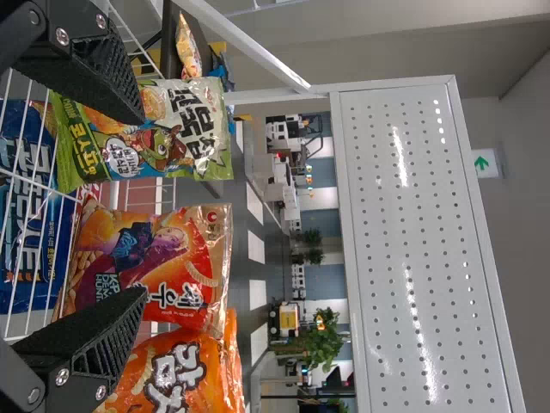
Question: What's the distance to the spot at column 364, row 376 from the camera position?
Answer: 415 mm

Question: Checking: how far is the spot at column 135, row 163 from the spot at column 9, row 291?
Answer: 210 mm

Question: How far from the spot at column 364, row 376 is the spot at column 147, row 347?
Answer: 267 mm

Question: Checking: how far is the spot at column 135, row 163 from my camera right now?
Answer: 440 mm

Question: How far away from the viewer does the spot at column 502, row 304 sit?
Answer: 414 mm

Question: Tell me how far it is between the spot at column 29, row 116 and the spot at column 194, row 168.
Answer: 214 mm

